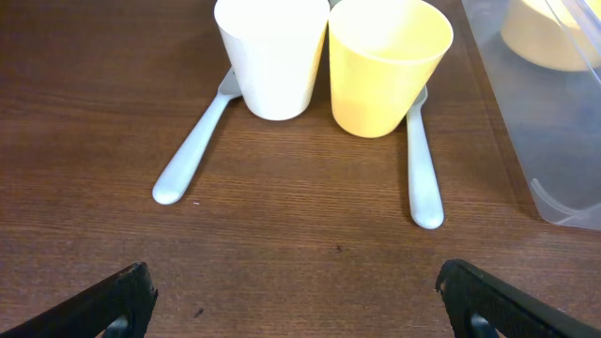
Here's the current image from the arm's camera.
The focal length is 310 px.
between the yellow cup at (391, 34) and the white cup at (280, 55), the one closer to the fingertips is the white cup.
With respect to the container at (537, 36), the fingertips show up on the left side of the frame.
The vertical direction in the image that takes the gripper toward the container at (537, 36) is up.
